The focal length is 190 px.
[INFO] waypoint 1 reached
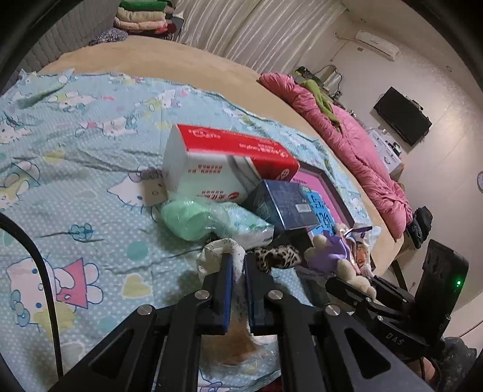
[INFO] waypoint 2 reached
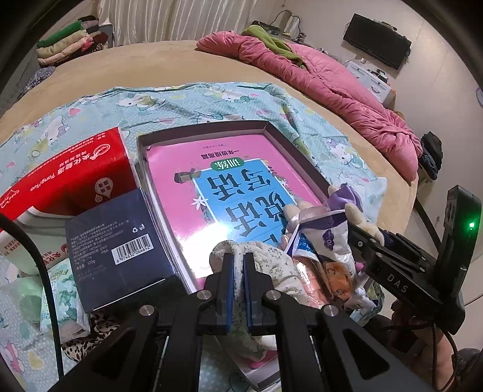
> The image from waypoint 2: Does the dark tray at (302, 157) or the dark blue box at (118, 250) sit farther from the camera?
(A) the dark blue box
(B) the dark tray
(B) the dark tray
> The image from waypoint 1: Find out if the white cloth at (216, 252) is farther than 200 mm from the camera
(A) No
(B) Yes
(A) No
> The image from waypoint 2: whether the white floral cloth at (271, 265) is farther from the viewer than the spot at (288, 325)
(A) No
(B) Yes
(B) Yes
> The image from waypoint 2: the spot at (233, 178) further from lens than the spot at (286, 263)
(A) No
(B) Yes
(B) Yes
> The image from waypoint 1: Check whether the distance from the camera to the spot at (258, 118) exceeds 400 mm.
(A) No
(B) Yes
(B) Yes
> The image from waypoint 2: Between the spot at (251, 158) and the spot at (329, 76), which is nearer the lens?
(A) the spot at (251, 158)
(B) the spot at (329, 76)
(A) the spot at (251, 158)
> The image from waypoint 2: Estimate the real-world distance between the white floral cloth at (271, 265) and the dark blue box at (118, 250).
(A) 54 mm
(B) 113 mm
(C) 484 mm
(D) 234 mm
(B) 113 mm
